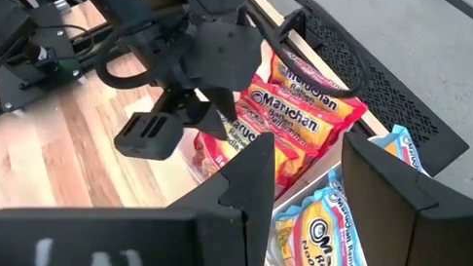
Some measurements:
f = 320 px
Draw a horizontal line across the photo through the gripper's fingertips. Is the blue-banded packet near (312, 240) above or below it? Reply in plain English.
The blue-banded packet near (312, 240) appears below the gripper's fingertips in the photo.

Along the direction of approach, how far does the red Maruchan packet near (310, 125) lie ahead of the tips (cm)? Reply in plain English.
In the gripper's forward direction, the gap from the tips to the red Maruchan packet near (310, 125) measures 24.6 centimeters.

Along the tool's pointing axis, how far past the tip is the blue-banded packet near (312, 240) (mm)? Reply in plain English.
Looking down the gripper's axis, the fingertips are behind the blue-banded packet near (312, 240) by 119 millimeters.

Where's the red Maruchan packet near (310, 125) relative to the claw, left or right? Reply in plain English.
To bring the tool in line with the red Maruchan packet near (310, 125), nudge it right.

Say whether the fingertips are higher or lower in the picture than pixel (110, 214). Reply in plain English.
The fingertips are higher in the picture.

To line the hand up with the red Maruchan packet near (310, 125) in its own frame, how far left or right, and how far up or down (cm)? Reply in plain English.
The in-plane displacement from the gripper axis to the red Maruchan packet near (310, 125) amounts to 2.6 centimeters right and 11.5 centimeters down.

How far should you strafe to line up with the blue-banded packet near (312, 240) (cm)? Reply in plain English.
The off-center distance of the blue-banded packet near (312, 240) from the gripper centerline is 1.8 centimeters right.

